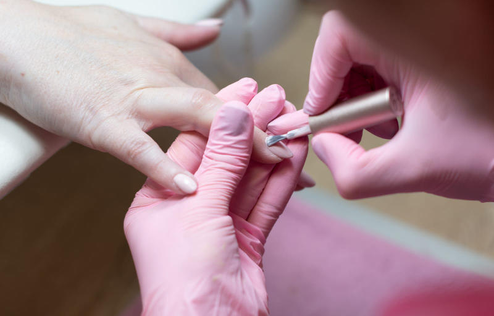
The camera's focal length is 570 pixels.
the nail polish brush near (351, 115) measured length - 0.07 metres
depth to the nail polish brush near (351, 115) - 0.27 metres
